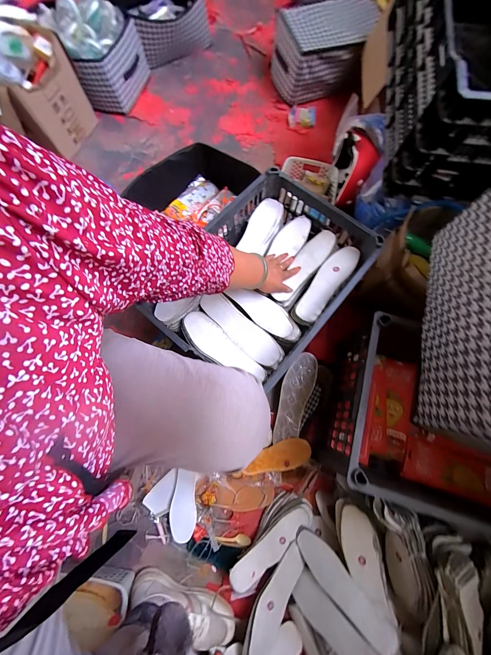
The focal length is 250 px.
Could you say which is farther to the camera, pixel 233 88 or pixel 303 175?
pixel 233 88

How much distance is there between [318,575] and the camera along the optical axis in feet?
1.867

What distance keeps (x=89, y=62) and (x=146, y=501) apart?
1501mm

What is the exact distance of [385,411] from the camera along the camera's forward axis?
654 mm

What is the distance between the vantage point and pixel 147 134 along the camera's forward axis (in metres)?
1.102

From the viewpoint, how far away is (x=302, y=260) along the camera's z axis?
66.6 centimetres

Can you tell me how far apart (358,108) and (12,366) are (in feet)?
3.648

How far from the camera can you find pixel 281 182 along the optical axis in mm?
640

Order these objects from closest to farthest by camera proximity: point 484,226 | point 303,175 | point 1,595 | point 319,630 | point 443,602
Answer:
point 1,595 → point 484,226 → point 443,602 → point 319,630 → point 303,175

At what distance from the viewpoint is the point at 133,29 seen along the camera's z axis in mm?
1112

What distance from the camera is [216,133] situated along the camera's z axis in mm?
1082

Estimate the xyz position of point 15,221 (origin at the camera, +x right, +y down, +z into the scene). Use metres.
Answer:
(-0.135, -0.062, 0.150)

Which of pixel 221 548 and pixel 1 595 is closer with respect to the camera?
pixel 1 595

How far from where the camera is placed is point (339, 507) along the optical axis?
586 millimetres

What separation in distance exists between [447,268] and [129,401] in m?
0.568

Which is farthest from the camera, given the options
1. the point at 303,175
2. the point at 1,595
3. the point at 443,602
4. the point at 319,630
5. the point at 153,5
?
the point at 153,5

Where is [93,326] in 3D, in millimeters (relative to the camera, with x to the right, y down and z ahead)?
(-131, -1, 220)

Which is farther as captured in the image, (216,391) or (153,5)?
(153,5)

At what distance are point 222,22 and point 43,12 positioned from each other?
35.16 inches

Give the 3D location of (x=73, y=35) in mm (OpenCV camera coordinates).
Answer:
(-660, -1116, 975)

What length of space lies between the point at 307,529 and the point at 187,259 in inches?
26.54

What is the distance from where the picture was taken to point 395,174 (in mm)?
566

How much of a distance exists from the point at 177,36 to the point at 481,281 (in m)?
1.745
